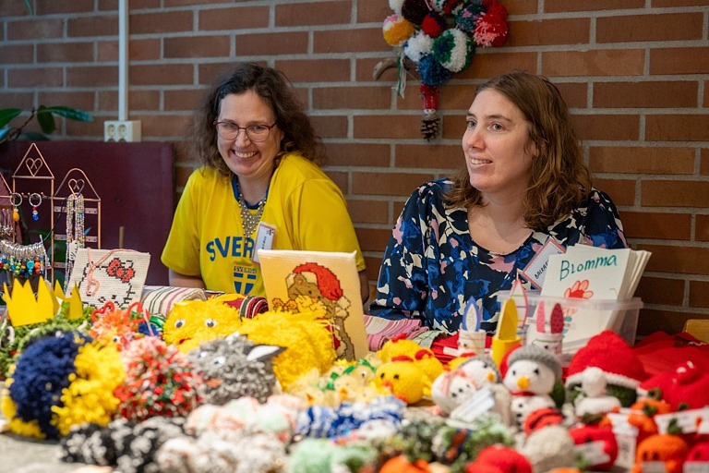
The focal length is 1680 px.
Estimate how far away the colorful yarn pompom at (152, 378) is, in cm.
322.4
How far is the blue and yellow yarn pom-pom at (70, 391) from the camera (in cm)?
318.7
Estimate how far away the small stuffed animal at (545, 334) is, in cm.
332.9
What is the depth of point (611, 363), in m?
3.276
